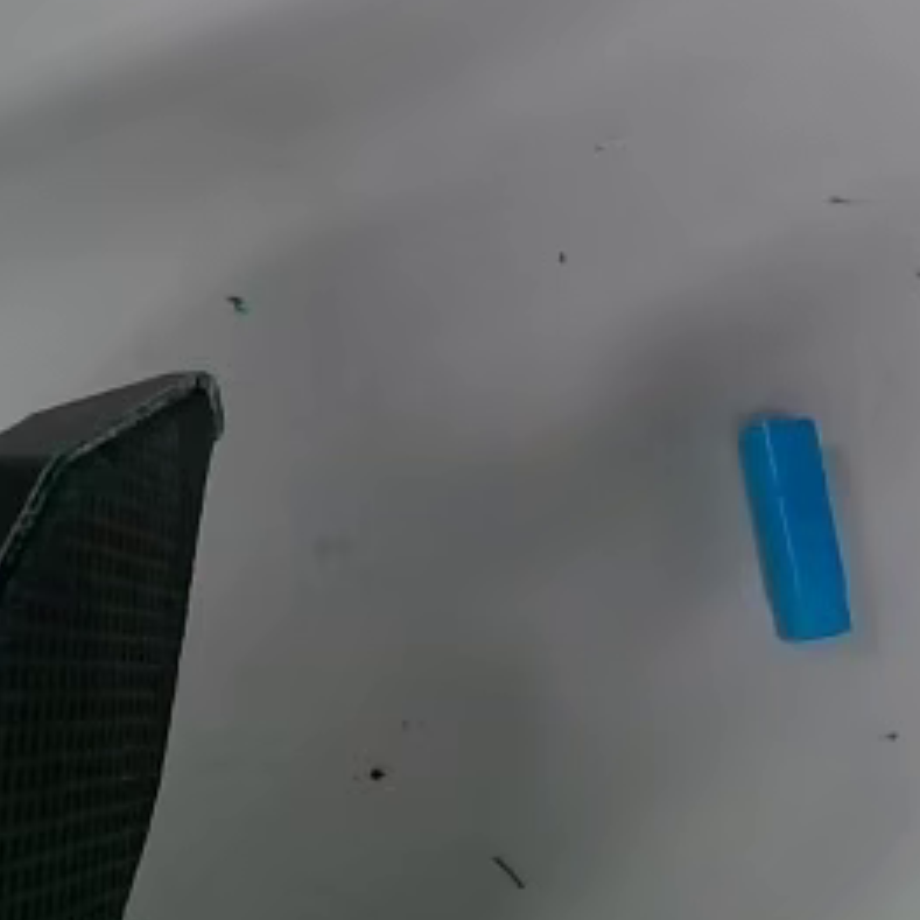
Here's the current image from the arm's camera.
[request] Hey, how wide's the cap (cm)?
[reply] 1.2 cm, roughly.
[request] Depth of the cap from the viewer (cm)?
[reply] Approximately 18.9 cm.
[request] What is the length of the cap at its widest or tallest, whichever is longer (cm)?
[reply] 3.2 cm, roughly.
